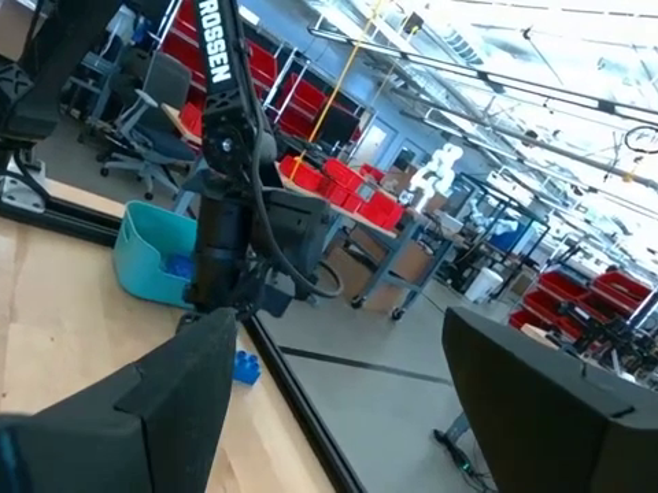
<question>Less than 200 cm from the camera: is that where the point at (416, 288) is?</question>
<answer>no</answer>
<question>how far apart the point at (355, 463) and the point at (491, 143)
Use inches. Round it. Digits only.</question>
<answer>165</answer>
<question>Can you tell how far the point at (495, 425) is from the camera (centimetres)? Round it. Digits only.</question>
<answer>9</answer>
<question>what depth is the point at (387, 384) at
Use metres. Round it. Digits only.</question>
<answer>2.90</answer>
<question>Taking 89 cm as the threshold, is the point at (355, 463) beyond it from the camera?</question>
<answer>yes</answer>
